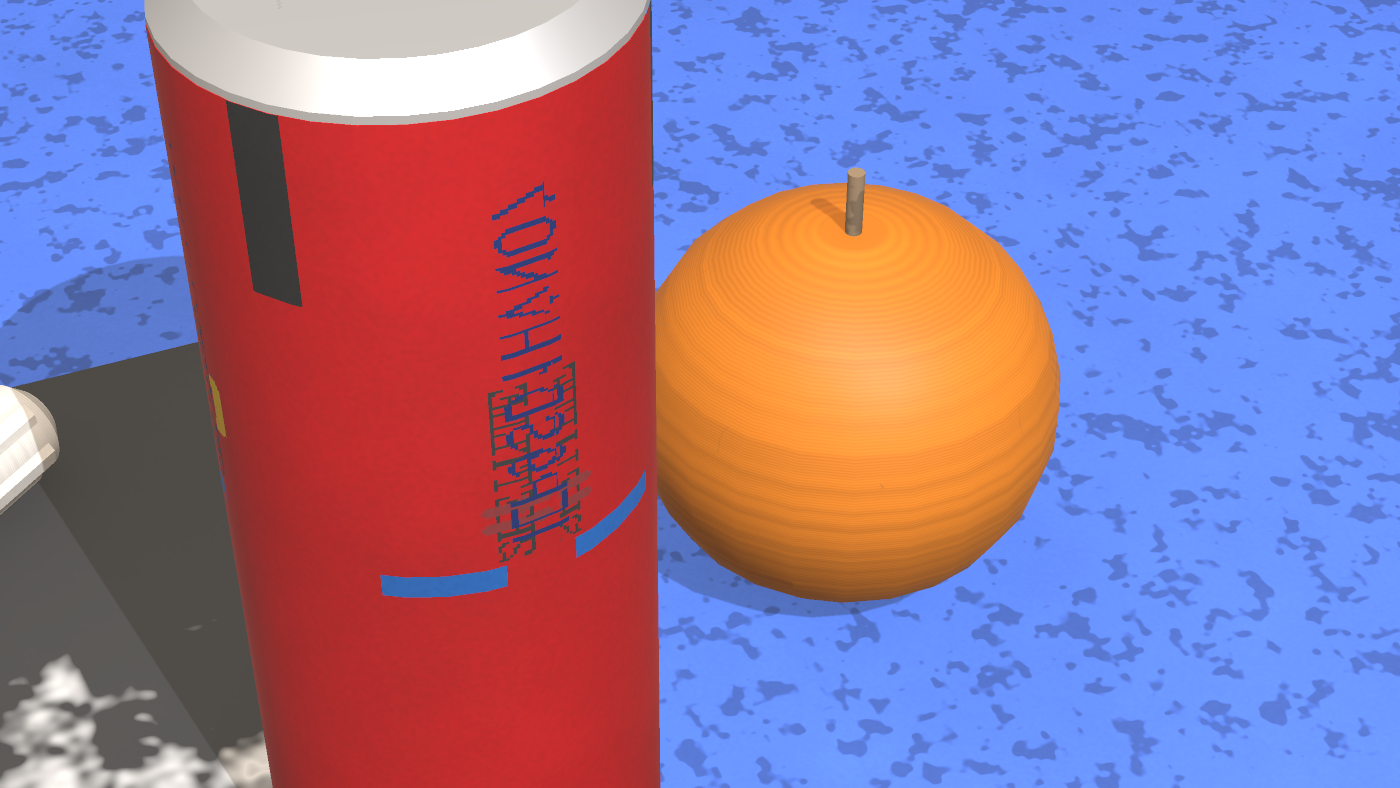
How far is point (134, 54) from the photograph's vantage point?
19.33 inches

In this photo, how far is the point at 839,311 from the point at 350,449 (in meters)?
0.095

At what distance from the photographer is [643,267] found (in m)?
0.262

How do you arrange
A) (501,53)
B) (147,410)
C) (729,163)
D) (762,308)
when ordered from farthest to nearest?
(729,163) > (147,410) > (762,308) > (501,53)

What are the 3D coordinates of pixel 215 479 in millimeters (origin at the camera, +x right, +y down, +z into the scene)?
(-79, 14, 383)

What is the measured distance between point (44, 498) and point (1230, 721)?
18.9cm

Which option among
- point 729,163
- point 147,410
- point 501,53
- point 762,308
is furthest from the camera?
point 729,163

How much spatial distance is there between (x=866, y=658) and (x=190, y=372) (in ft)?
0.427

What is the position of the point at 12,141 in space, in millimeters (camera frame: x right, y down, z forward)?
(-136, -50, 465)

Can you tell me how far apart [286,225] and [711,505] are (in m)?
0.115

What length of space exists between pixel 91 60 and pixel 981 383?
0.785 feet

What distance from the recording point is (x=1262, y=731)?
345mm

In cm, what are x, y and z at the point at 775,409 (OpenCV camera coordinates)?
(1.1, 0.2, 32.8)

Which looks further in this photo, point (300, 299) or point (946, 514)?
point (946, 514)

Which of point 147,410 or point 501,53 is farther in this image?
point 147,410

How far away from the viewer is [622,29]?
0.239 metres

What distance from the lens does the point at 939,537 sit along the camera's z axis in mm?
337

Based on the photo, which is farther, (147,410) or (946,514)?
(147,410)

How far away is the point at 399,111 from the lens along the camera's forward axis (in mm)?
227

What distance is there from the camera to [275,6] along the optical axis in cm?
23.5

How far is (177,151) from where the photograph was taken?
0.245 metres

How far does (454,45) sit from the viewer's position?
0.754 feet

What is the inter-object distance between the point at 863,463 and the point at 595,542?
6.4 cm
